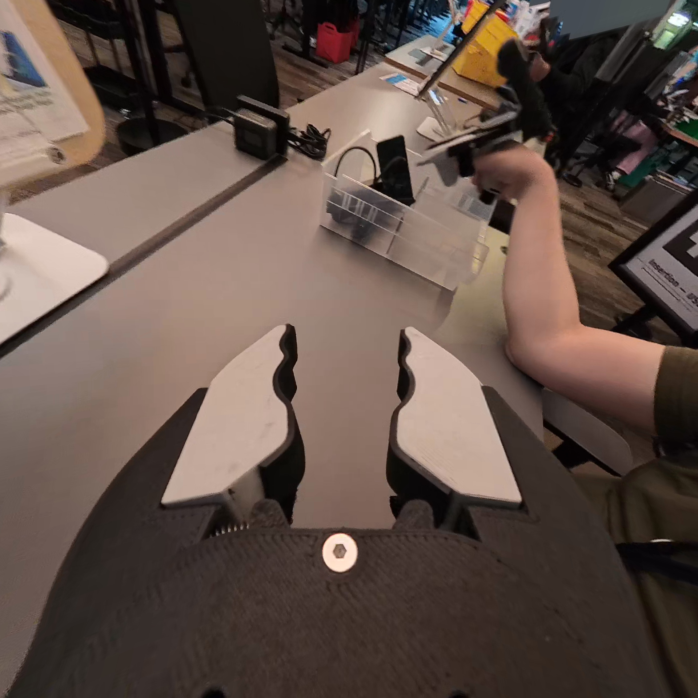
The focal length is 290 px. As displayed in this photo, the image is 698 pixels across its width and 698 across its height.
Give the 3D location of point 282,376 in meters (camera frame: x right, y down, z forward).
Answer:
(-0.022, 0.009, 0.097)

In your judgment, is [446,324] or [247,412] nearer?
[247,412]

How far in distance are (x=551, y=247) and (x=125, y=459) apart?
556 mm

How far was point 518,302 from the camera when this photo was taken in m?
0.428

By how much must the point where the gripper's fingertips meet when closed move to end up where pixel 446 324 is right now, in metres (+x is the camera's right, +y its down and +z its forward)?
(0.156, -0.031, 0.323)

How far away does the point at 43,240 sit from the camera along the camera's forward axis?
13.93 inches

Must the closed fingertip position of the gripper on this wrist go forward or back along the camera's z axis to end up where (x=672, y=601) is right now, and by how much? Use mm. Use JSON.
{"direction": "forward", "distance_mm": 128}

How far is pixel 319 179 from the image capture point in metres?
0.617

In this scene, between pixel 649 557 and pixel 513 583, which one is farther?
pixel 649 557

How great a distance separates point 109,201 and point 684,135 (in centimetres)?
474.5

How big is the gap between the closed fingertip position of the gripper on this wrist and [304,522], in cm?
21.1

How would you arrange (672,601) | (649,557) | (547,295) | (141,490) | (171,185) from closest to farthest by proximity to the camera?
1. (141,490)
2. (672,601)
3. (649,557)
4. (547,295)
5. (171,185)

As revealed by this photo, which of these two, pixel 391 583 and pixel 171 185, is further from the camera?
pixel 171 185

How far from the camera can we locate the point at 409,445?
7.3 cm

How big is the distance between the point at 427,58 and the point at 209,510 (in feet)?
7.816

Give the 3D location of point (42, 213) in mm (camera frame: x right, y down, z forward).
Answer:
(-398, -176, 381)

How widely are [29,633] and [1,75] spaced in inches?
15.53

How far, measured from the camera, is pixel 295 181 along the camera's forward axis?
0.587 metres

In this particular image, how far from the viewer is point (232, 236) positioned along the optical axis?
45.1 centimetres

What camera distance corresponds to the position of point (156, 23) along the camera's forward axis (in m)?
1.714

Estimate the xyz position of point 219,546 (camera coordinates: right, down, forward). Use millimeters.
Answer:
(-22, 34, 51)

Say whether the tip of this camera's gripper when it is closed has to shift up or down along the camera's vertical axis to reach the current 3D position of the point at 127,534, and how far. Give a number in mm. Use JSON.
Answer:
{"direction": "down", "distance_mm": 45}

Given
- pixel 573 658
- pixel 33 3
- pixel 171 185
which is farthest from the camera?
pixel 171 185

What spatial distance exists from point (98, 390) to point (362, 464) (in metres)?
0.270

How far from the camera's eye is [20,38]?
0.224 metres

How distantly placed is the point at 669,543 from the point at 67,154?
668mm

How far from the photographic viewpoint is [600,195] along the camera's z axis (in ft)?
11.124
